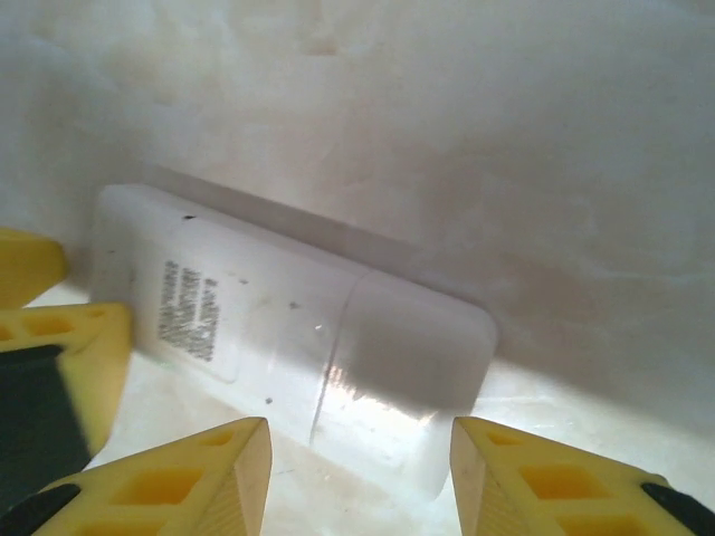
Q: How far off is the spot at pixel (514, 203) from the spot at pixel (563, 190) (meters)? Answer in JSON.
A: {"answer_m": 0.011}
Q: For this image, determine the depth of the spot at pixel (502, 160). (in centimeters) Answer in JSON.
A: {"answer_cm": 10.6}
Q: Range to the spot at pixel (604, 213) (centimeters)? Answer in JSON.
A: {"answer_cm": 10.0}
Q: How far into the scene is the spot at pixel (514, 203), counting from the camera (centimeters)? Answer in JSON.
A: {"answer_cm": 10.6}
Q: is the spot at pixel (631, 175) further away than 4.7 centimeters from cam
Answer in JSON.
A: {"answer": true}
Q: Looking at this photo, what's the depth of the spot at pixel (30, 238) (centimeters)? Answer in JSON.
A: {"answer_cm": 15.2}
